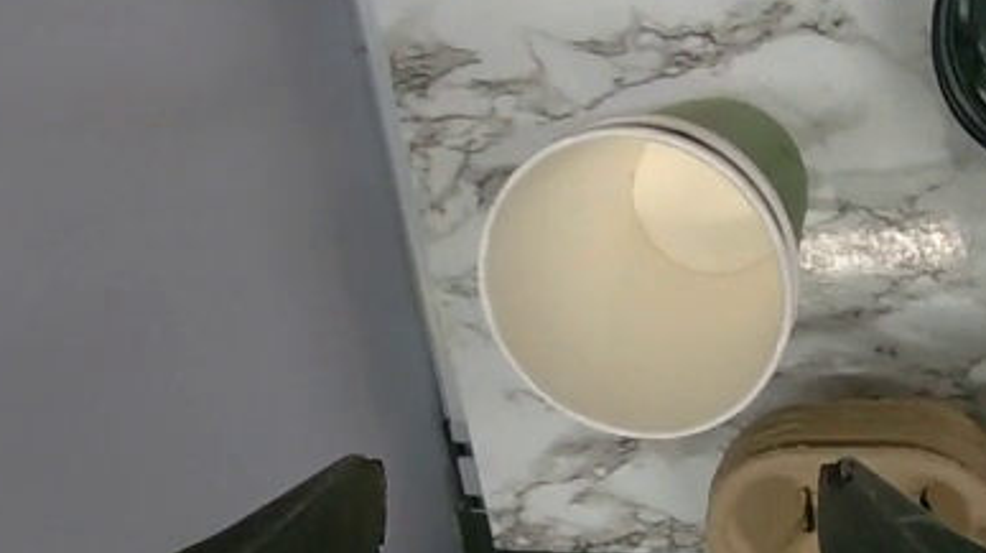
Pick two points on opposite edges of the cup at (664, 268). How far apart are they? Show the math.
Real size ≈ 8.7 cm
Opposite edges: (480, 268), (796, 268)
Size in pixels = 796 - 480 = 316 px
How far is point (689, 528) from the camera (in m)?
0.45
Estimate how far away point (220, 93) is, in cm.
36.2
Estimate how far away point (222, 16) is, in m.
0.36
